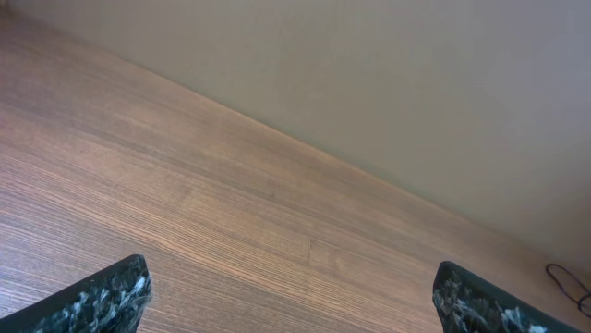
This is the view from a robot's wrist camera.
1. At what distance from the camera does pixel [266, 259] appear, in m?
Looks like 0.330 m.
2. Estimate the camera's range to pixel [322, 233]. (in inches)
The depth is 16.2 in.
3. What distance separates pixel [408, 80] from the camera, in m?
The camera is 0.575 m from pixel [408, 80].
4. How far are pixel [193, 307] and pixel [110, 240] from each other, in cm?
approx 9.7 cm
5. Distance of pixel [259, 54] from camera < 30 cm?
nope
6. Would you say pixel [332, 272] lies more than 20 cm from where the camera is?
yep
